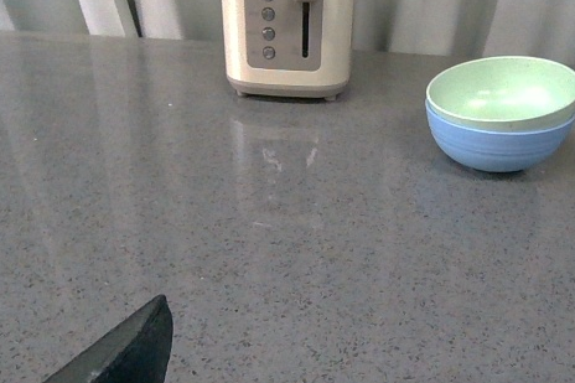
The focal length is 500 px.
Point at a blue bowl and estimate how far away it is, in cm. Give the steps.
Location: (477, 148)
Edge pixels: (433, 135), (560, 144)
Size in pixels = √((560 - 433)² + (144 - 135)²) = 127 px
True size ≈ 11.0 cm
Depth = focal length · true size / size in pixels = 500 · 11.0 / 127 = 43.3 cm
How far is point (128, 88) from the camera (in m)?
0.631
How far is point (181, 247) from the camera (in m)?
0.353
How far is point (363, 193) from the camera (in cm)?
42.3
